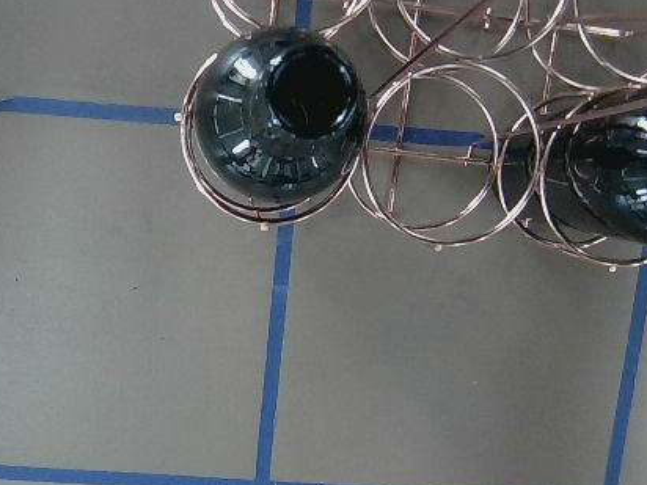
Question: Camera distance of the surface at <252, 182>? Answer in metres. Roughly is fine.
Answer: Looks like 0.29 m.

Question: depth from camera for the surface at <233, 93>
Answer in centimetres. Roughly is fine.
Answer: Close to 28 cm.

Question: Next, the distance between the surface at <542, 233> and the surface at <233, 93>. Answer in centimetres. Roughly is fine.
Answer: That's roughly 25 cm.

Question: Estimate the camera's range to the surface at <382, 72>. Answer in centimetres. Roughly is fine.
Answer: 45 cm, roughly.

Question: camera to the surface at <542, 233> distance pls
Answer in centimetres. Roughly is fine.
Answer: Depth: 46 cm.

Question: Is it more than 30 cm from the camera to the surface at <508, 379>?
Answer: Yes

